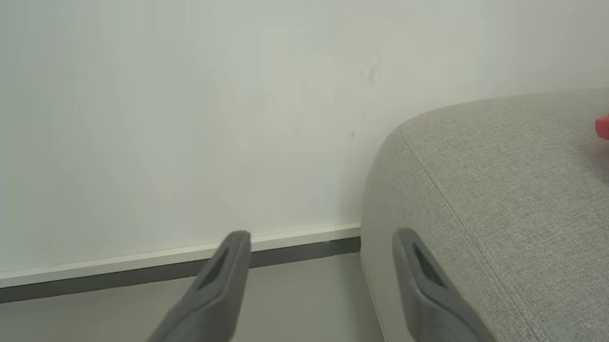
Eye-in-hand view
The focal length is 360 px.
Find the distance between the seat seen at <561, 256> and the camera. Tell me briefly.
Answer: About 21.0 centimetres from the camera.
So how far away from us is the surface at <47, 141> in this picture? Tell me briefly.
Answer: Looks like 54.2 centimetres.
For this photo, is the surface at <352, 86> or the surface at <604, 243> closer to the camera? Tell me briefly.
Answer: Going with the surface at <604, 243>.
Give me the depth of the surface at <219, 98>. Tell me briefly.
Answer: Approximately 53.3 centimetres.
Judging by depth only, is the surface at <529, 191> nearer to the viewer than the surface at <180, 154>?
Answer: Yes.
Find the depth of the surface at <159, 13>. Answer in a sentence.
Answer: I'd say 48.4 centimetres.
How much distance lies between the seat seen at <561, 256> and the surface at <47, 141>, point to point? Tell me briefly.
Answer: approx 63.0 centimetres
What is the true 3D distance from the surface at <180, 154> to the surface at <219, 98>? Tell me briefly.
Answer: Somewhere around 10.8 centimetres.
